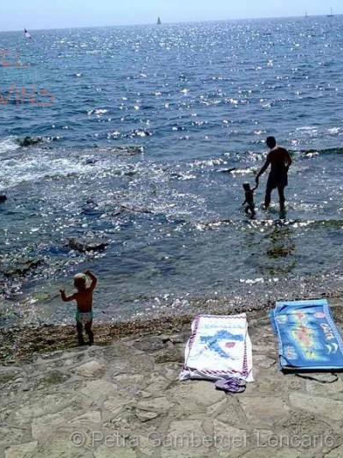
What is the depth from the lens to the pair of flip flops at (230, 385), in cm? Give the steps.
Opposite edges: (215, 385), (246, 385)
Physical size parallel to the image plane ≈ 38.9 cm
Apparent size = 246 - 215 = 31 px
Focal length ≈ 490 px
Distance = focal length × physical size / apparent size = 490 × 38.9 / 31 = 614.9 cm
